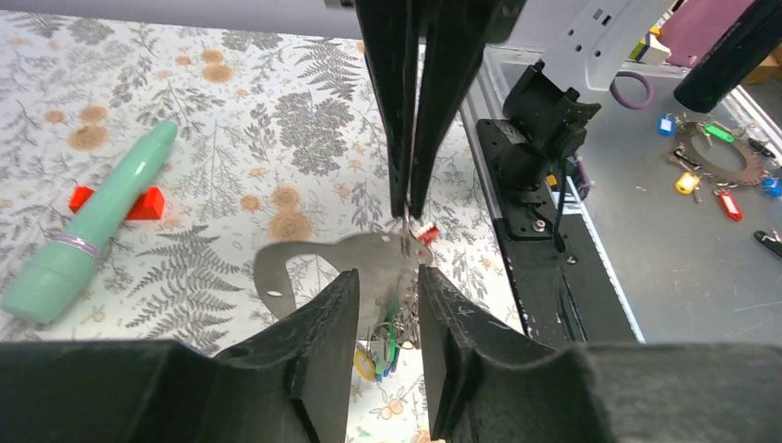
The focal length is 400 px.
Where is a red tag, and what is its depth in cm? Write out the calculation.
Position in the image: (726, 197)
Endpoints: (723, 191), (738, 220)
Apparent size = sqrt((738 - 723)^2 + (220 - 191)^2) = 33 px
True size: about 4.7 cm
Depth = focal length * true size / apparent size = 400 * 4.7 / 33 = 57.0 cm
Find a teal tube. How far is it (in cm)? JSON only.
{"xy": [53, 279], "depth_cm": 32.4}
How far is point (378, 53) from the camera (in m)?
0.118
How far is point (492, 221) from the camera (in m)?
0.482
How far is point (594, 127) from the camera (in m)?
0.612
